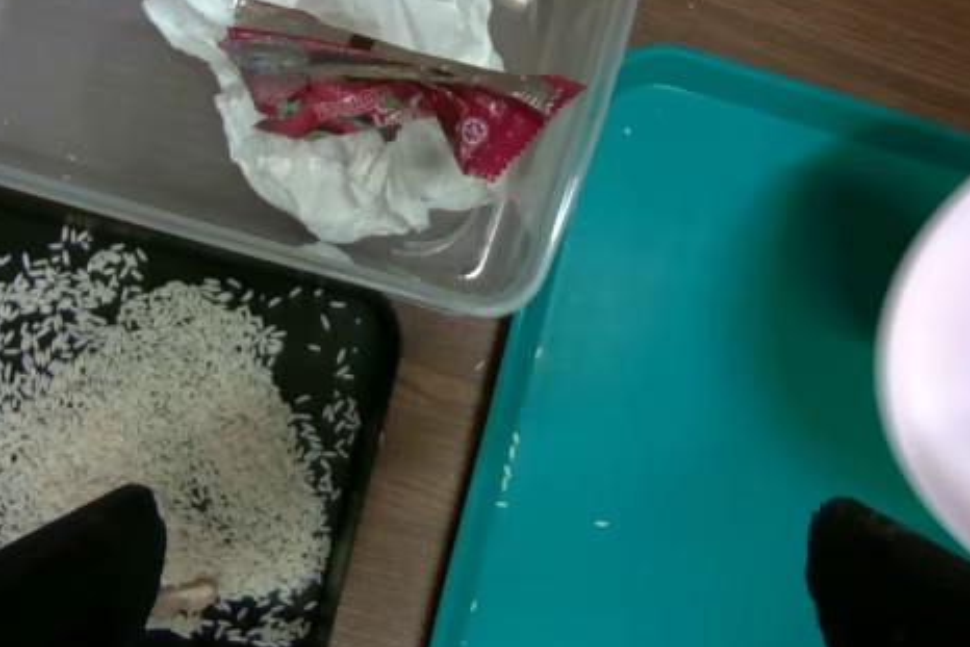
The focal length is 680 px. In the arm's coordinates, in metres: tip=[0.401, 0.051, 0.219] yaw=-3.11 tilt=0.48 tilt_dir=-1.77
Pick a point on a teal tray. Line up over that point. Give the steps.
Teal tray: pixel (683, 404)
Going straight down, the gripper lands at: (430, 363)
Gap right in the picture: about 0.122 m
Gap up in the picture: about -0.020 m
Picture right, in the arm's axes = (cos(yaw), sin(yaw)) = (cos(-3.11), sin(-3.11)) = (-1.000, -0.032)
Picture up, in the arm's axes = (-sin(yaw), cos(yaw)) = (0.032, -1.000)
Move = gap right * picture right + gap up * picture up = 0.122 * (-1.000, -0.032) + (-0.020) * (0.032, -1.000) = (-0.123, 0.016) m
Goal = tip + move = (0.401, 0.051) + (-0.123, 0.016) = (0.278, 0.067) m
Length of the move = sqrt((-0.123)^2 + 0.016^2) = 0.124 m
Lined up before moving (within 0.02 m)? 0.124 >= 0.02, so no
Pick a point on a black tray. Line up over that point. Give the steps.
Black tray: pixel (17, 221)
Going straight down, the gripper lands at: (430, 363)
Gap right in the picture: about -0.182 m
Gap up in the picture: about 0.064 m
Picture right, in the arm's axes = (cos(yaw), sin(yaw)) = (cos(-3.11), sin(-3.11)) = (-1.000, -0.032)
Picture up, in the arm's axes = (-sin(yaw), cos(yaw)) = (0.032, -1.000)
Move = gap right * picture right + gap up * picture up = -0.182 * (-1.000, -0.032) + 0.064 * (0.032, -1.000) = (0.184, -0.058) m
Goal = tip + move = (0.401, 0.051) + (0.184, -0.058) = (0.585, -0.007) m
Length of the move = sqrt(0.184^2 + (-0.058)^2) = 0.193 m
Lined up before moving (within 0.02 m)? 0.193 >= 0.02, so no
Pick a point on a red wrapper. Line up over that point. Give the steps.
Red wrapper: pixel (336, 84)
Going straight down, the gripper lands at: (430, 363)
Gap right in the picture: about -0.039 m
Gap up in the picture: about 0.111 m
Picture right, in the arm's axes = (cos(yaw), sin(yaw)) = (cos(-3.11), sin(-3.11)) = (-1.000, -0.032)
Picture up, in the arm's axes = (-sin(yaw), cos(yaw)) = (0.032, -1.000)
Move = gap right * picture right + gap up * picture up = -0.039 * (-1.000, -0.032) + 0.111 * (0.032, -1.000) = (0.043, -0.110) m
Goal = tip + move = (0.401, 0.051) + (0.043, -0.110) = (0.444, -0.059) m
Length of the move = sqrt(0.043^2 + (-0.110)^2) = 0.118 m
Lined up before moving (within 0.02 m)? 0.118 >= 0.02, so no
